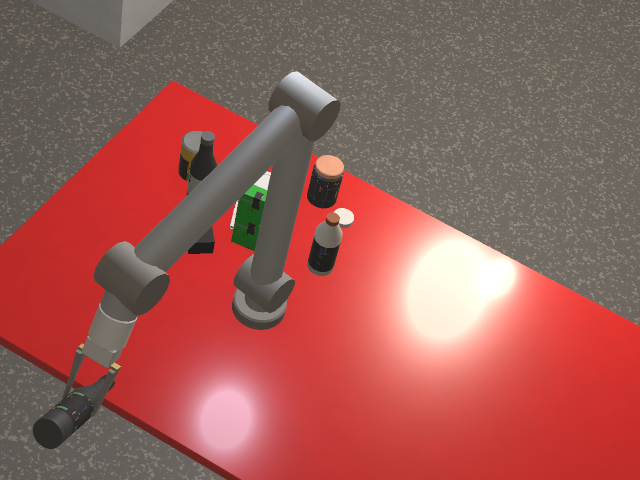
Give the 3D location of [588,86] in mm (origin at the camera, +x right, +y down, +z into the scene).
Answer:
(978, -559, 4595)

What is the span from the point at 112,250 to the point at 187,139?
79.3 centimetres

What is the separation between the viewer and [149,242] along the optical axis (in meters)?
2.224

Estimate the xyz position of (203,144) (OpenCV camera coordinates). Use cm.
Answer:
(-26.0, -21.3, 281.2)

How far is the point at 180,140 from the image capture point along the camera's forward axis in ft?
10.196

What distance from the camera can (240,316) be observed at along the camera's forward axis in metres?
2.764

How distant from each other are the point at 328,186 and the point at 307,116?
0.688 metres

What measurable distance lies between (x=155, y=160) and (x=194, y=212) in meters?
0.841

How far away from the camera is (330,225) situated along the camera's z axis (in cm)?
279.6

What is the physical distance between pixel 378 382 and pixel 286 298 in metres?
0.271

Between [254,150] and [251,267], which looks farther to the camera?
[251,267]

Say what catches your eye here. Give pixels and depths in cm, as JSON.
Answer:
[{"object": "box", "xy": [249, 217], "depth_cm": 284.4}]

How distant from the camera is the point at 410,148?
4.229 metres

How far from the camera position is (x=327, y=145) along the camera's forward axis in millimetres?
4171

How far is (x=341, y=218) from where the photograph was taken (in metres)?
3.012

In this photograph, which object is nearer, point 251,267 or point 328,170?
point 251,267

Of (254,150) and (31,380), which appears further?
(31,380)

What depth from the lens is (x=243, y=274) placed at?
271.3cm
